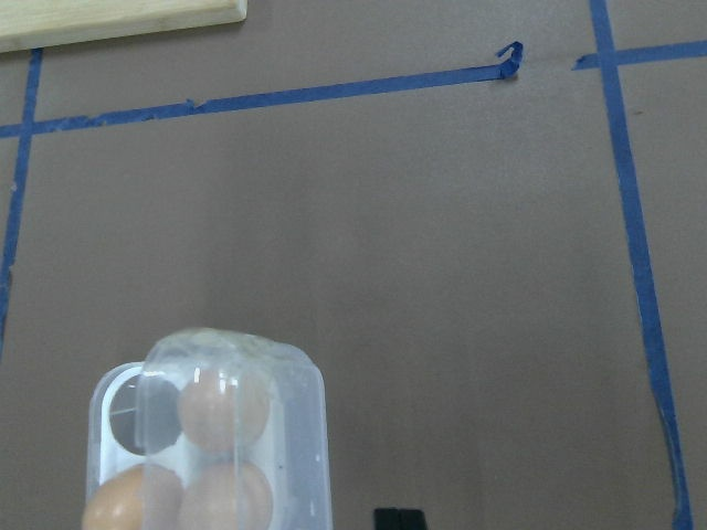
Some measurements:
Checking: how far is point 594,135 from my camera right now? 30.1cm
Estimate depth: point 678,513. 25.1cm
Please report the distance between the lens and point 538,319. 28.3cm
Checking: how far is point 2,428 from my camera right now? 32.1cm
Kindly provide the distance between point 264,307 and point 594,135. 22.2cm
What's the distance to point 605,459 from the camera position? 26.1cm
distance camera point 296,63 34.6cm
